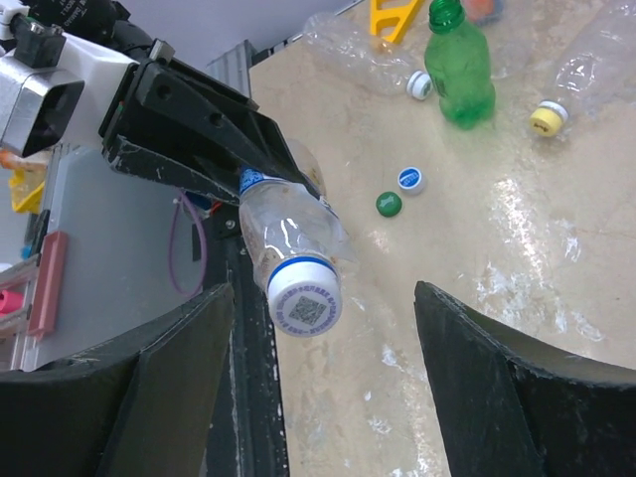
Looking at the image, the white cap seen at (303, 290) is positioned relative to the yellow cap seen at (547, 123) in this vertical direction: down.
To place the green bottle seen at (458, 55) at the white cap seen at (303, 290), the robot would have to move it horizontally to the left in the image.
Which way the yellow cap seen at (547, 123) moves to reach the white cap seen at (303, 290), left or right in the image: left.
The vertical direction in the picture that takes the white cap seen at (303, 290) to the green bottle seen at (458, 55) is up.
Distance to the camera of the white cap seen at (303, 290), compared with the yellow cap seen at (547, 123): closer.
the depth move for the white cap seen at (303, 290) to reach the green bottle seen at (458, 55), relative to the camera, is farther
